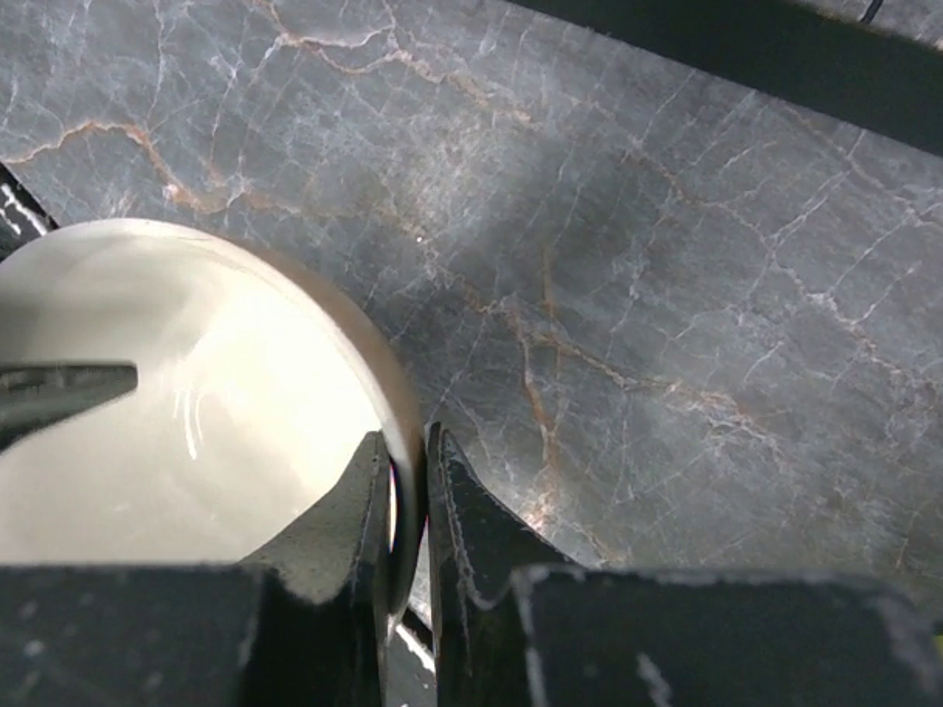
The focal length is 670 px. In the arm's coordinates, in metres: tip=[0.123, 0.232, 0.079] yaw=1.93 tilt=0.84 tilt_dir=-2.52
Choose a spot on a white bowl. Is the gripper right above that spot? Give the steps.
White bowl: pixel (172, 476)
Spot straight below the gripper: (476, 402)
Offset right in the picture ≈ -0.073 m
Offset up in the picture ≈ -0.015 m
Picture right, in the arm's axes = (cos(yaw), sin(yaw)) = (cos(1.93), sin(1.93)) = (-0.352, 0.936)
Picture up, in the arm's axes = (-sin(yaw), cos(yaw)) = (-0.936, -0.352)
Move = offset right · picture right + offset up · picture up = -0.073 · (-0.352, 0.936) + (-0.015) · (-0.936, -0.352) = (0.040, -0.063) m
Target = tip + move = (0.123, 0.232) + (0.040, -0.063) = (0.163, 0.169) m
Distance to move = √(0.040² + (-0.063)²) = 0.075 m
Lined up (within 0.02 m)? 0.075 ≥ 0.02, so no
